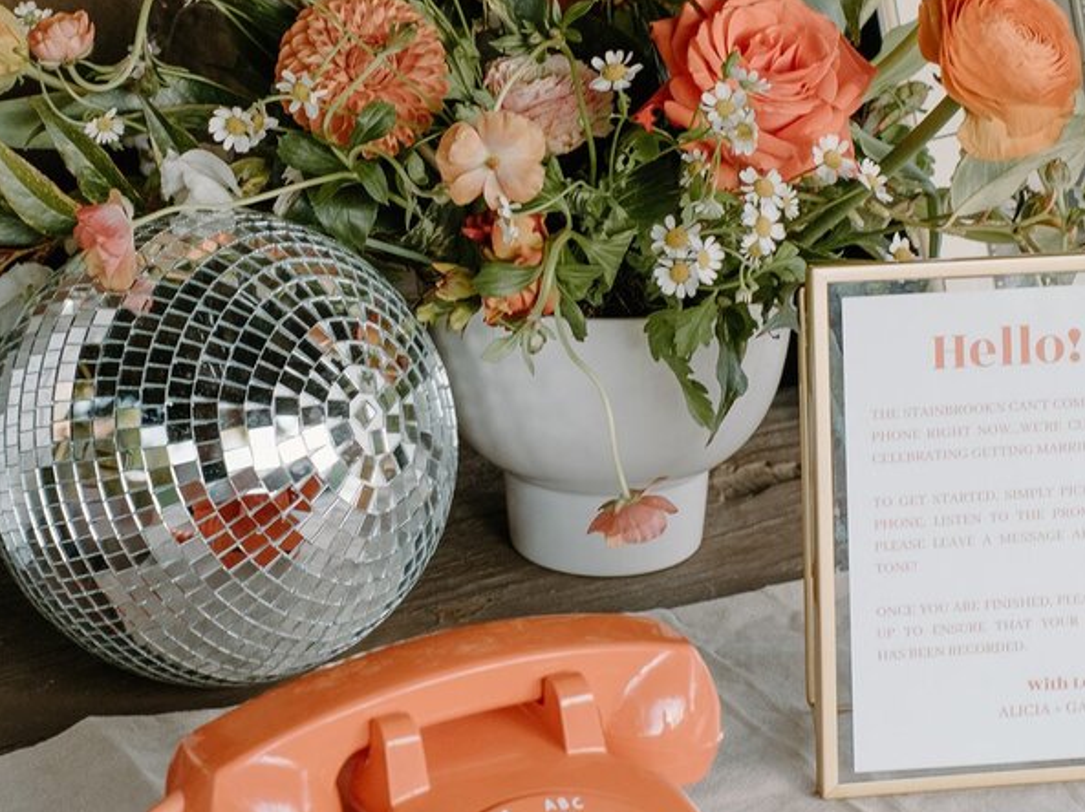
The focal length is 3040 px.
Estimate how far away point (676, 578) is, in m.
1.475
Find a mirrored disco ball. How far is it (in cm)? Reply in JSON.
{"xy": [216, 452], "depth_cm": 129.7}
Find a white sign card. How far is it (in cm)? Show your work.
Position in the image: (1010, 516)
Opposite edges: (996, 779), (1018, 262)
Apparent size = √((1018 − 996)² + (779 − 262)²) = 517 px
Real size ≈ 21.8 cm
Distance = focal length × real size ÷ apparent size = 3040 × 21.8 ÷ 517 = 128.2 cm
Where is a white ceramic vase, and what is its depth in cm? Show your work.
Position in the image: (575, 434)
Opposite edges: (456, 421), (738, 448)
Apparent size = √((738 − 456)² + (448 − 421)²) = 283 px
Real size ≈ 13.2 cm
Distance = focal length × real size ÷ apparent size = 3040 × 13.2 ÷ 283 = 141.8 cm
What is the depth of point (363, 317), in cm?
133.1
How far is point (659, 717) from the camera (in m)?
1.194
